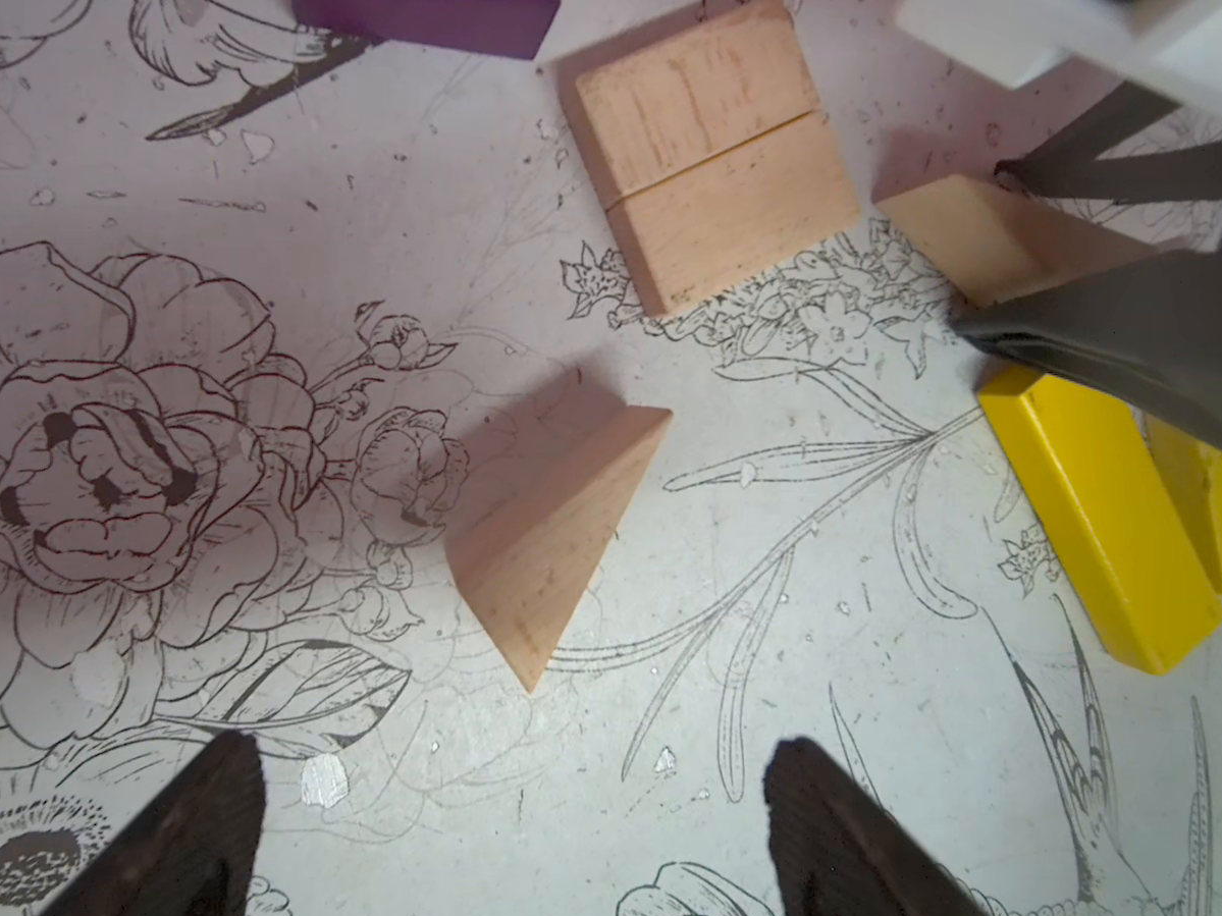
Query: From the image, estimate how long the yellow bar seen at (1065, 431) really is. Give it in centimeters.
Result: About 9.3 cm
